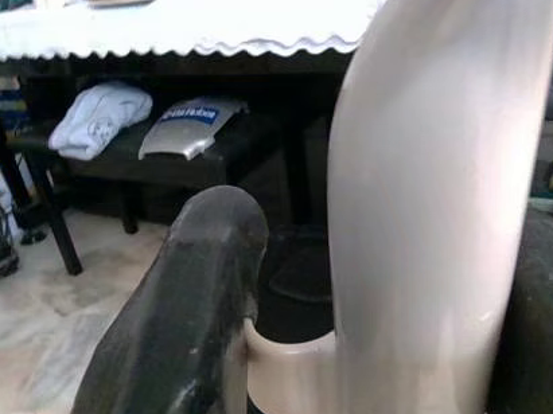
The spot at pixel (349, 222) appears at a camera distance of 6.7 centimetres.
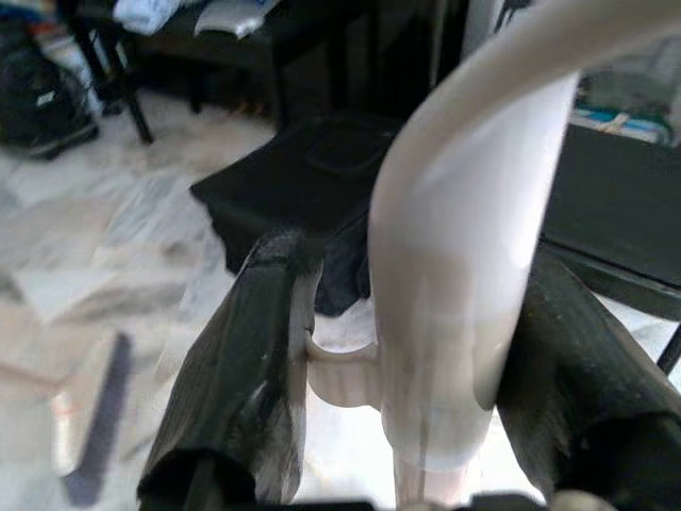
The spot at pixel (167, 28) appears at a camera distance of 106.3 centimetres.
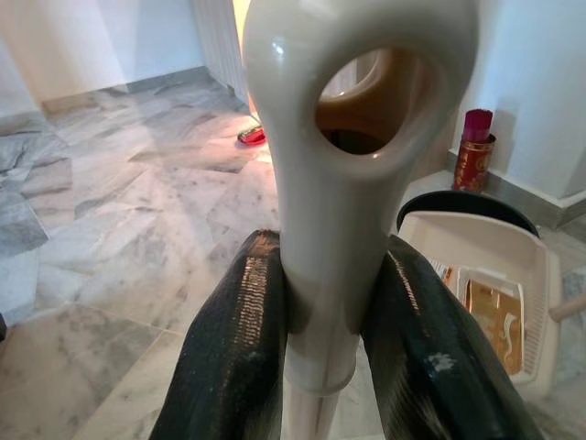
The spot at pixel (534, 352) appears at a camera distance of 46.4 centimetres.
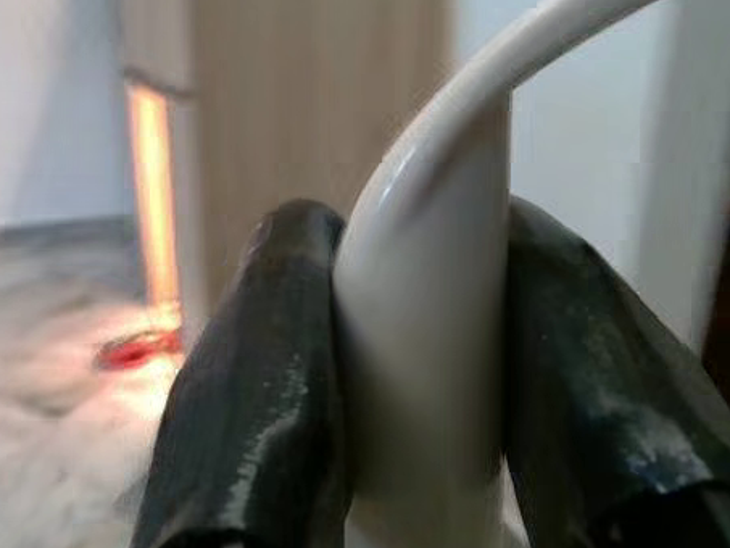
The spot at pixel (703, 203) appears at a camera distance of 87.1 centimetres.
